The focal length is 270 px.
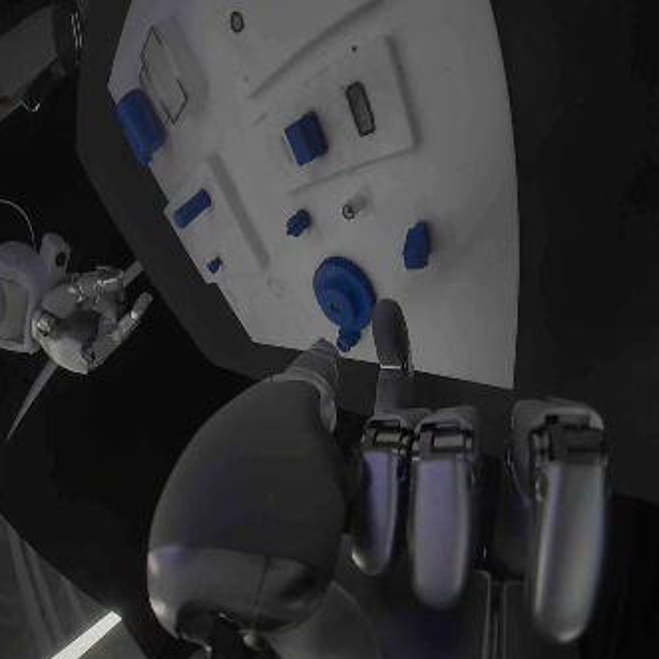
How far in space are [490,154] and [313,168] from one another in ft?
0.377

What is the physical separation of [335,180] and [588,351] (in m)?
0.207

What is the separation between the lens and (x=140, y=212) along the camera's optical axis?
1.411 feet

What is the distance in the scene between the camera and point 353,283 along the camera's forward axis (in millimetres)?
224

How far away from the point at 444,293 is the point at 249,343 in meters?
0.379

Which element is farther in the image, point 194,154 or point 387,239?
point 194,154

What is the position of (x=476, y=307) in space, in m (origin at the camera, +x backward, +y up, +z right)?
(-0.176, 0.015, 0.105)

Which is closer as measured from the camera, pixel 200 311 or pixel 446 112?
pixel 446 112

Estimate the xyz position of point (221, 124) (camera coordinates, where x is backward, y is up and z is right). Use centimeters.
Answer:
(-20.8, 14.7, -9.5)

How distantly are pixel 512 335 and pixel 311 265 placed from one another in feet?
0.598

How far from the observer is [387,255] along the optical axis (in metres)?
0.202

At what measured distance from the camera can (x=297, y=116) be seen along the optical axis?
16.2cm

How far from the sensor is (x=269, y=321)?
0.379 m

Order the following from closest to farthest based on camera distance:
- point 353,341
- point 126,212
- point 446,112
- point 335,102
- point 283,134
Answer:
point 446,112 < point 335,102 < point 283,134 < point 353,341 < point 126,212

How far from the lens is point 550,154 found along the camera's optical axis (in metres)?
0.101

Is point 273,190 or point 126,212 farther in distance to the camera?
point 126,212

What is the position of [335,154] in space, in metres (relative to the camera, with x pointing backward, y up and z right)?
(-0.166, 0.092, 0.003)

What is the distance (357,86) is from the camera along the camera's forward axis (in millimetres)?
130

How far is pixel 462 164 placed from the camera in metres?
0.131

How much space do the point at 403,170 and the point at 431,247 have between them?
0.151 feet

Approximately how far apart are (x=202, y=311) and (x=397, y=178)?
0.495 m

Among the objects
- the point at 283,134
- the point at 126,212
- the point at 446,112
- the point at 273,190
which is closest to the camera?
the point at 446,112

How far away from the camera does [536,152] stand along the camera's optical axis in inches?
4.17
